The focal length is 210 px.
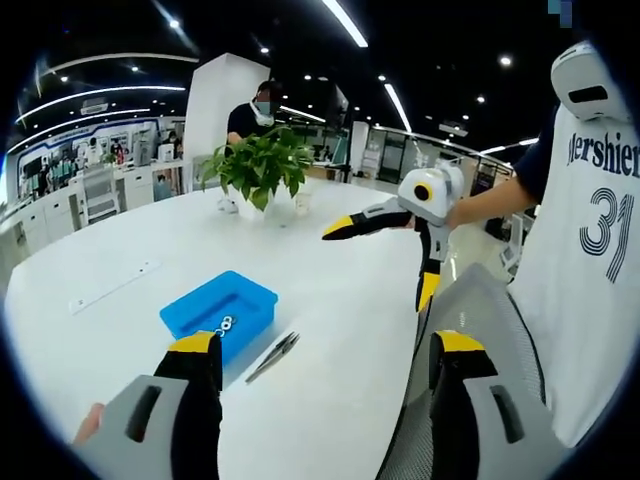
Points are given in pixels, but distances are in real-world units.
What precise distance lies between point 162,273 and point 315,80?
4.528m

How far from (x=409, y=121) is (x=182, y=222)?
19.645 ft

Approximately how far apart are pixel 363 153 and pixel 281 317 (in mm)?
6109

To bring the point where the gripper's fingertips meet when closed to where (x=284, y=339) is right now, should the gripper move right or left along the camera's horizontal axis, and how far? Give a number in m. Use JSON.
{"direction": "left", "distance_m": 0.066}

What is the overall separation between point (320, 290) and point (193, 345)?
0.369 m

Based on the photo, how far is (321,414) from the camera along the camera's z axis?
0.200 meters

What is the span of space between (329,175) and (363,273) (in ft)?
8.547

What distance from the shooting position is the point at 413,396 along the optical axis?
0.246 m

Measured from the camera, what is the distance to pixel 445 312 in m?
0.344

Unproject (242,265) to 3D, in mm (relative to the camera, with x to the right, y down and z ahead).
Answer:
(-196, 59, 484)

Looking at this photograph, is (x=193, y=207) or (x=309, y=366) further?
(x=193, y=207)

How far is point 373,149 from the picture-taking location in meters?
5.596

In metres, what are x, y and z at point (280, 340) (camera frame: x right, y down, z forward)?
(-0.069, 0.160, 0.307)

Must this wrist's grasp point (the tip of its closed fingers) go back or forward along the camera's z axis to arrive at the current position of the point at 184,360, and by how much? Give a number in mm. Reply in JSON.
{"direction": "back", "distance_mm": 47}

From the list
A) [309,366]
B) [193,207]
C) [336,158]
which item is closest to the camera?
[309,366]

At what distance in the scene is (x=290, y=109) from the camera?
465.9 centimetres

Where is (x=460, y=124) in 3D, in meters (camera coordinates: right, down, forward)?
(3.380, -2.875, 3.794)

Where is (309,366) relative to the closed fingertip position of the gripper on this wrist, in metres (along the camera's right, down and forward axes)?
(-0.024, 0.125, 0.154)

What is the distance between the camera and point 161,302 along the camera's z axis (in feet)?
1.021

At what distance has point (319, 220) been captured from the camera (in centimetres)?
84.4

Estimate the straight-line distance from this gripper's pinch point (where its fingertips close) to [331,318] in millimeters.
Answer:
268

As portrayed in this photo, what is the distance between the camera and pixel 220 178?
662mm

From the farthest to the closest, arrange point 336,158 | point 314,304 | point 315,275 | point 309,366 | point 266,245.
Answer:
point 336,158, point 266,245, point 315,275, point 314,304, point 309,366

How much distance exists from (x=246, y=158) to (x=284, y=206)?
36.5 cm

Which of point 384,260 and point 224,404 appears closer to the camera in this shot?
point 224,404

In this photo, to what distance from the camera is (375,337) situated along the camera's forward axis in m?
0.336

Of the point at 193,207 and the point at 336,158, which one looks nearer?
the point at 193,207
